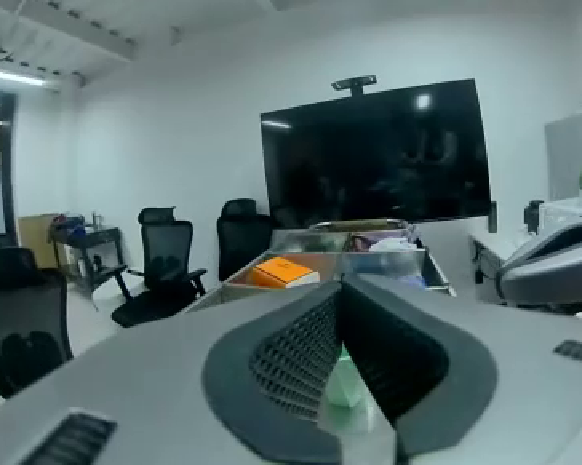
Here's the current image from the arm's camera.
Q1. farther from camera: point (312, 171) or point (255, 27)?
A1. Point (255, 27)

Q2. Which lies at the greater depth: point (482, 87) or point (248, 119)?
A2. Point (248, 119)

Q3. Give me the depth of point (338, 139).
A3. 3.9 ft

